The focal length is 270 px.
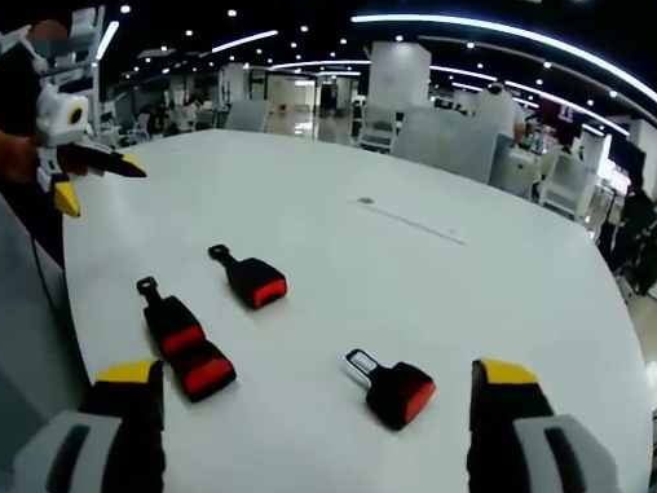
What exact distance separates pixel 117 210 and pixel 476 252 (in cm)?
78.6

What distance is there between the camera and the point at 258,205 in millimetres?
562

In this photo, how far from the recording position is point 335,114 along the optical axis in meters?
5.629

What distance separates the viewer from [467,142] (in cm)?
97.1

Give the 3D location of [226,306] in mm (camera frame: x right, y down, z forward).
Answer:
(-118, 71, 300)

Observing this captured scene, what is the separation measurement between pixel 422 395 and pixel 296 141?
4.186 ft

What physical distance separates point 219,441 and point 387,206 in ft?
1.840

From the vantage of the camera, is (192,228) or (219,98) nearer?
(192,228)

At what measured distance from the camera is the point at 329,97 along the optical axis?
565.4 cm

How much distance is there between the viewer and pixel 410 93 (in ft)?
13.230

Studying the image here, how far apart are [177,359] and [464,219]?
63.9 centimetres

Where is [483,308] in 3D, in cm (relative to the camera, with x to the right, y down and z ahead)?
(21.8, 8.6, 33.3)

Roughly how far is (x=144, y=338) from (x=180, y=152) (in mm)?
1070

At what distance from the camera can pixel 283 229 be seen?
474 millimetres

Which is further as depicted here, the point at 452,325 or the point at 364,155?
the point at 364,155

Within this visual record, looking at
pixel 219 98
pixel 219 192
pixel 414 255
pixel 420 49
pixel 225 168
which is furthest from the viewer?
pixel 219 98

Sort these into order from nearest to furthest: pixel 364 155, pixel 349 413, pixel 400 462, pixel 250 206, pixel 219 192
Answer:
pixel 400 462 → pixel 349 413 → pixel 250 206 → pixel 219 192 → pixel 364 155

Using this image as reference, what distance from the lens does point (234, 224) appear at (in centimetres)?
47.7

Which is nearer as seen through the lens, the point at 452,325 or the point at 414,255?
the point at 452,325

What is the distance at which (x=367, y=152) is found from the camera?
45.83 inches

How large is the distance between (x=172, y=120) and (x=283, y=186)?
5.346 m

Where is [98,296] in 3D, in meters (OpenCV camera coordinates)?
(-0.308, 0.071, 0.268)

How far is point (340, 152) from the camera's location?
1107 millimetres
